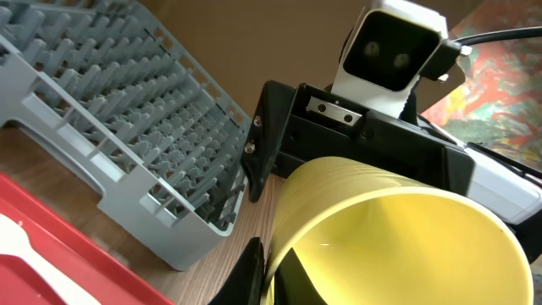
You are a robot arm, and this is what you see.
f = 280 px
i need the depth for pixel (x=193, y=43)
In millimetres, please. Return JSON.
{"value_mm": 845}
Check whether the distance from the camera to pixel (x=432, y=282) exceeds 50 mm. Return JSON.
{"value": true}
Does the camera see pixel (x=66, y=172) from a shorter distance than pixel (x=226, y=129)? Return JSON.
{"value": true}
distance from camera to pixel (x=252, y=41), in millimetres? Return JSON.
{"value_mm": 834}
